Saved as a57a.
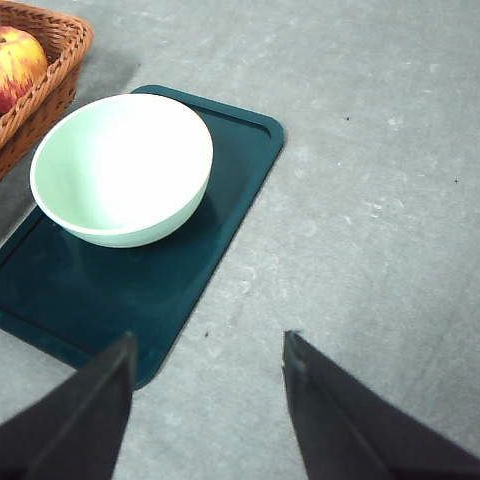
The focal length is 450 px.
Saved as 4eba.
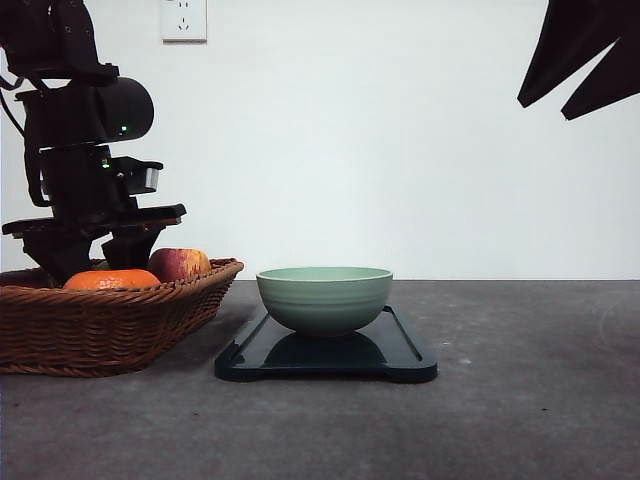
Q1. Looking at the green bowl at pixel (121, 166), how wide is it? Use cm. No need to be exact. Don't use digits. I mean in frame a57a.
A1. thirteen centimetres

